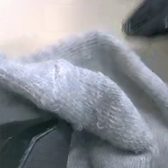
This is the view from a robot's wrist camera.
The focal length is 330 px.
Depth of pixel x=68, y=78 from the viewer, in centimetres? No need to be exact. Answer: 10 centimetres
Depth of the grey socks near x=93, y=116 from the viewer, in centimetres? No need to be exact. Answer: 10 centimetres
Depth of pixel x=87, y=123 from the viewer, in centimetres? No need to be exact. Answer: 10 centimetres
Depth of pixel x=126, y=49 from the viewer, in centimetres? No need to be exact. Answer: 13 centimetres
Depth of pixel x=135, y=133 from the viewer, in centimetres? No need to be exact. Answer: 10 centimetres
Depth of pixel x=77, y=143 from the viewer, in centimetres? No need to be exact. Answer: 10 centimetres
